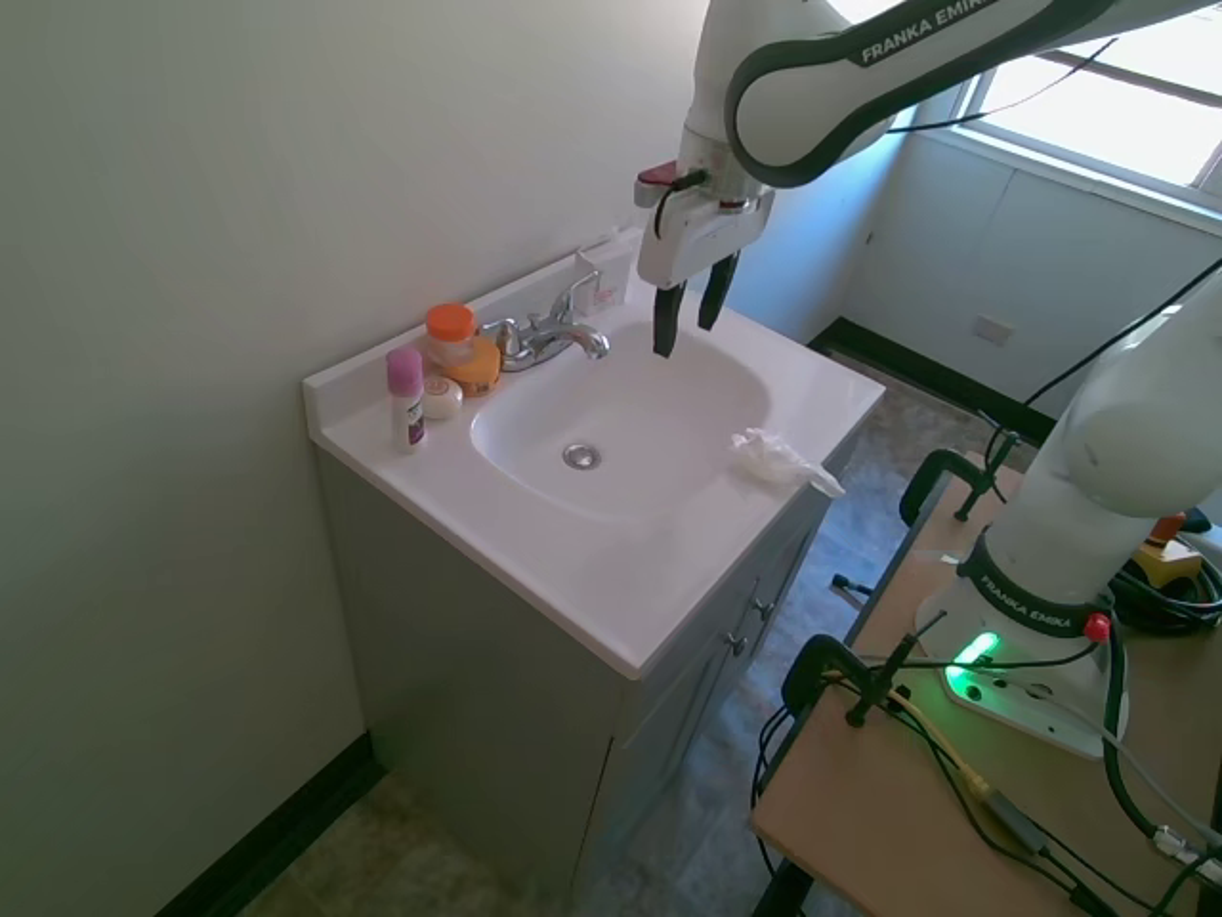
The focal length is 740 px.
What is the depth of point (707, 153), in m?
0.664
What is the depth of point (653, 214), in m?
0.669
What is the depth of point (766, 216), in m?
0.796
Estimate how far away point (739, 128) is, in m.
0.556
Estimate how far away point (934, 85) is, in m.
0.492
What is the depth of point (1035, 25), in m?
0.455
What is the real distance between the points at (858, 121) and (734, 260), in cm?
28.7
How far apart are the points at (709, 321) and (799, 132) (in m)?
0.324
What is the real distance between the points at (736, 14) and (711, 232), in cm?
18.1
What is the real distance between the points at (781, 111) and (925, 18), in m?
0.102
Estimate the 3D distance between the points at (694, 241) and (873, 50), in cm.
23.2
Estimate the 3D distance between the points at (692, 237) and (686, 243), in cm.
1.3
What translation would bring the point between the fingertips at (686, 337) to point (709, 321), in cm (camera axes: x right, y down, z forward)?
2.8, -2.1, 2.2
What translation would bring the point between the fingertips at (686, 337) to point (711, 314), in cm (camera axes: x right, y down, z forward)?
3.0, -2.8, 1.5
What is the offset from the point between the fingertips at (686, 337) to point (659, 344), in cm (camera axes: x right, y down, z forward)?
-3.2, 1.4, -3.4
